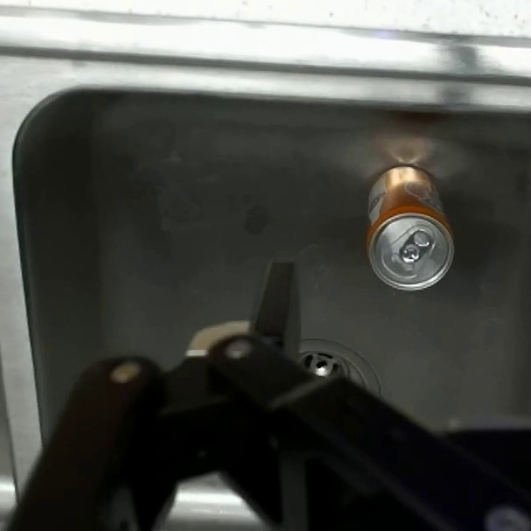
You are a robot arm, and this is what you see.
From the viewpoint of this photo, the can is 41.4cm away.
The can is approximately 5.3cm in width.
